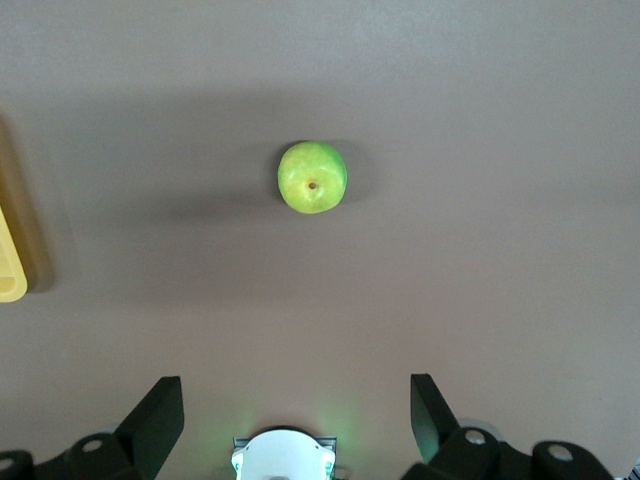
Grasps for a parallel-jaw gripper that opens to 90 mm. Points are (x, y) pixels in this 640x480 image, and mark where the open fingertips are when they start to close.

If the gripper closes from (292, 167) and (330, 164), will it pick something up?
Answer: No

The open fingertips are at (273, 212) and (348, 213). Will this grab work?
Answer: No

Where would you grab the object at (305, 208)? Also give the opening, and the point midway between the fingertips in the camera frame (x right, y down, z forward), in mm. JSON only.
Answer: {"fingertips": [[273, 174], [350, 177]], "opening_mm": 90, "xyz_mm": [-12, -77, 451]}

